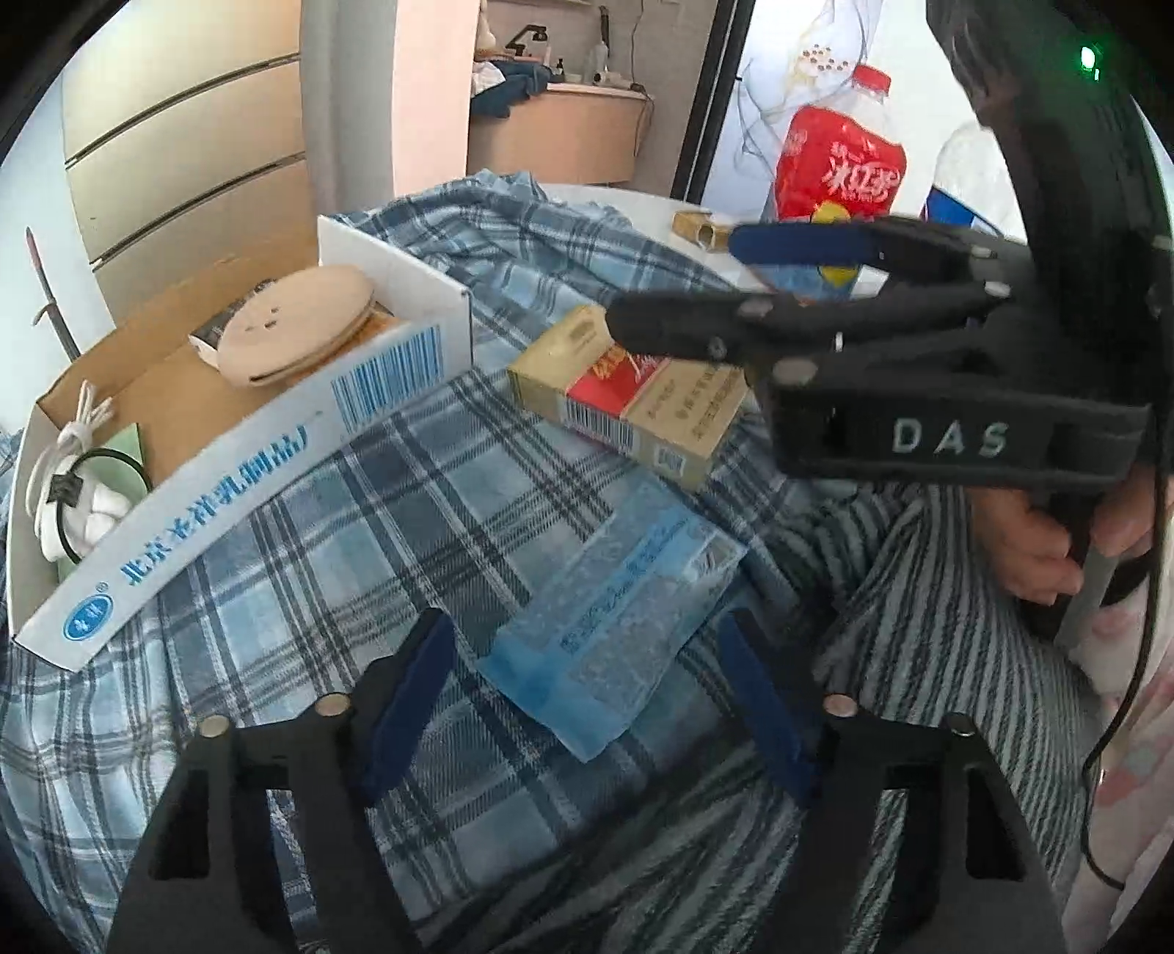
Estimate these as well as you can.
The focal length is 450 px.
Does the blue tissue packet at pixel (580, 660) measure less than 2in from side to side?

Yes.

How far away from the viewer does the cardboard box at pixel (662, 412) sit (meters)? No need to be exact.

The cardboard box at pixel (662, 412) is at a depth of 0.16m.

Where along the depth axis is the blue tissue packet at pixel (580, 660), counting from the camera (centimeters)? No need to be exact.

Seen from the camera, the blue tissue packet at pixel (580, 660) lies at a depth of 11cm.

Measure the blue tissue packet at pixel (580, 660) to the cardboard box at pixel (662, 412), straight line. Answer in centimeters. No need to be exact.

The blue tissue packet at pixel (580, 660) and the cardboard box at pixel (662, 412) sit about 9cm from each other.

